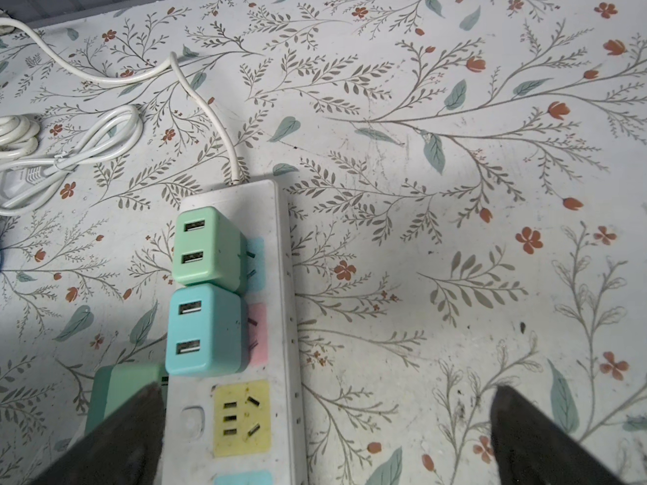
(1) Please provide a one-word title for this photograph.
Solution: Electricity
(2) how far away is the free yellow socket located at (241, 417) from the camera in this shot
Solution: 19.9 cm
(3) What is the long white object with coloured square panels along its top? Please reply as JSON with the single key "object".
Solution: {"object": "power strip"}
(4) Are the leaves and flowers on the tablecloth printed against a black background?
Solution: No, the background is whitish.
